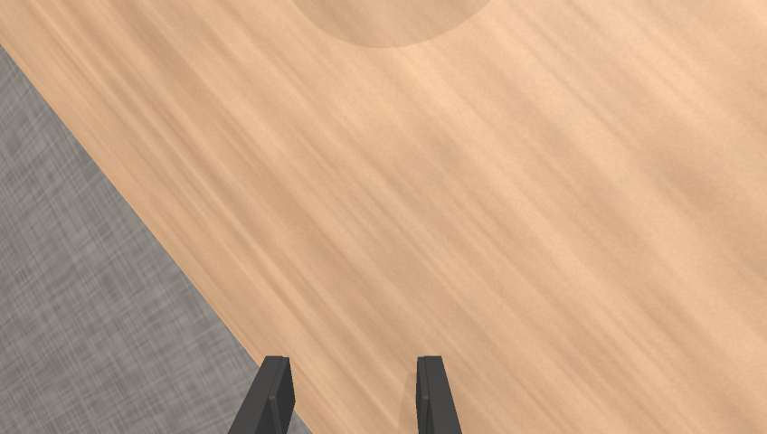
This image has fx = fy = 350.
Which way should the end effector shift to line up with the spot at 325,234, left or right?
Looks like left.
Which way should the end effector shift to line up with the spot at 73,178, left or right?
Looks like left.
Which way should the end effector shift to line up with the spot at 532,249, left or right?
Looks like right.
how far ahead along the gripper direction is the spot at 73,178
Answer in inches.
Around 2.6 in to go.
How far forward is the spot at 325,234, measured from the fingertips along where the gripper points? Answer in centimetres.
Looks like 2.7 cm.
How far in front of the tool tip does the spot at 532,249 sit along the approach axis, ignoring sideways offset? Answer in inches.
0.4 in or so.
